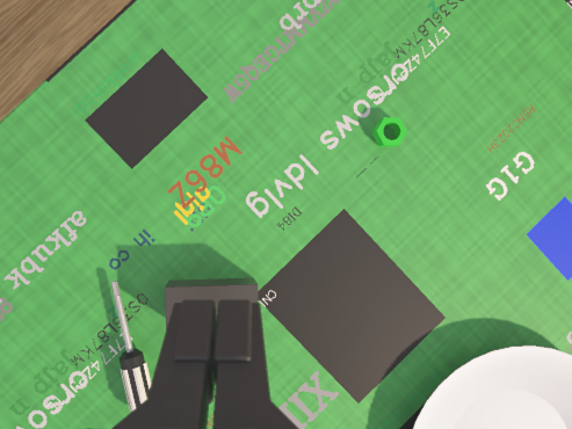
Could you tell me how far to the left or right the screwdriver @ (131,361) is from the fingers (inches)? It comes to 2.8 in left.
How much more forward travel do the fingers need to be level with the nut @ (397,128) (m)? That'd be 0.238 m.
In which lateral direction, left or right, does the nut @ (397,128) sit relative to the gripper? The nut @ (397,128)? right.
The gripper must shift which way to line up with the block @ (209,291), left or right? Hmm, left.
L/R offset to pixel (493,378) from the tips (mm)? 184 mm right, more or less.
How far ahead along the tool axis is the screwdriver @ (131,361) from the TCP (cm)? The screwdriver @ (131,361) is 12.2 cm ahead.
